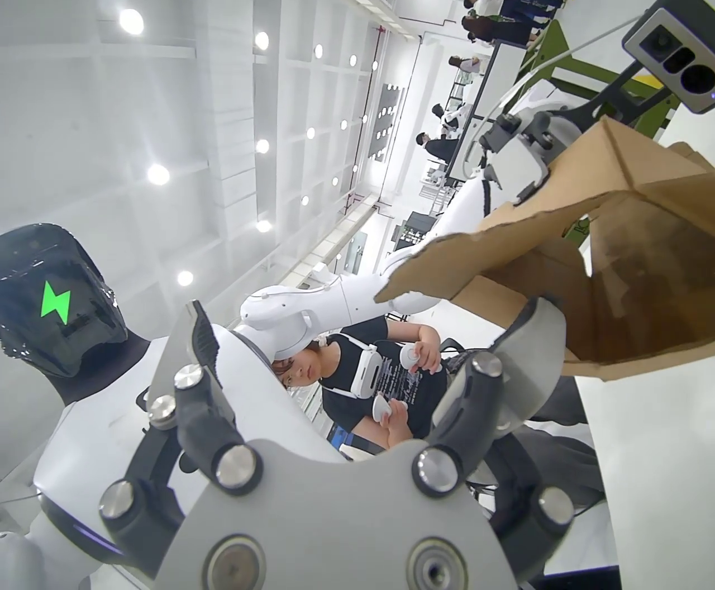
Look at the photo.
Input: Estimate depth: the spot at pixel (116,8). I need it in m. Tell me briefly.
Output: Around 2.71 m.
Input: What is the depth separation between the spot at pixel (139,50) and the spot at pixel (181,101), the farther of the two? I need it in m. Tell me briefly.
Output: Just about 0.60 m.
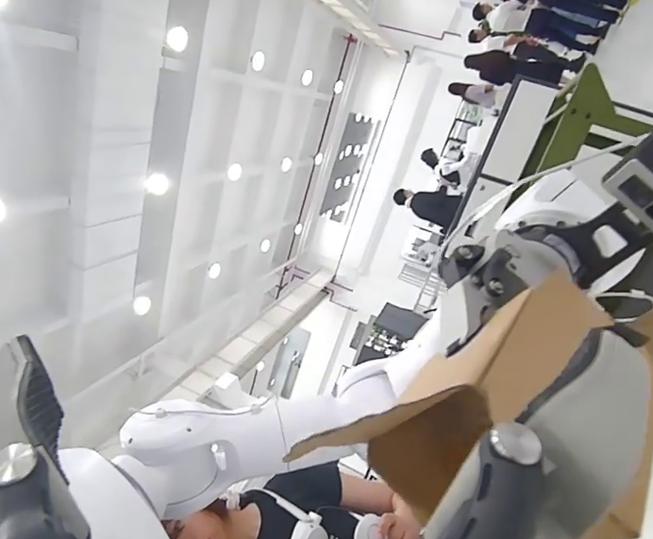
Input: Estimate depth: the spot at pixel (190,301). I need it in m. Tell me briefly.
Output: Around 6.16 m.
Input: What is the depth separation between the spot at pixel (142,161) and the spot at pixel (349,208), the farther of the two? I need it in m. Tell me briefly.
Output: Just about 2.58 m.
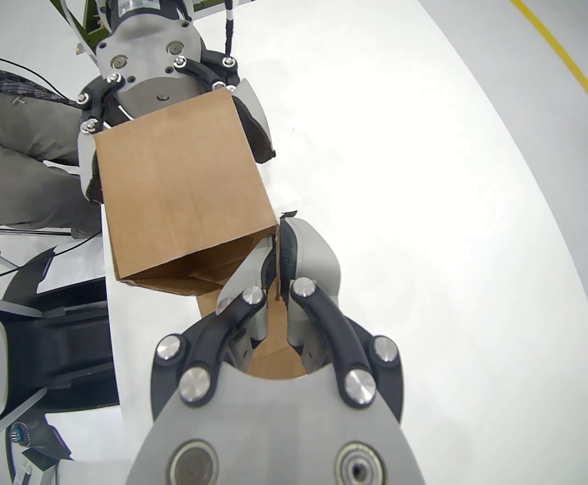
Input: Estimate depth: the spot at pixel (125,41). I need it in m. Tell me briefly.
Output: Around 0.14 m.
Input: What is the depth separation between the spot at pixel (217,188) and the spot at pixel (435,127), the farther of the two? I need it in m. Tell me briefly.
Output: Just about 0.18 m.
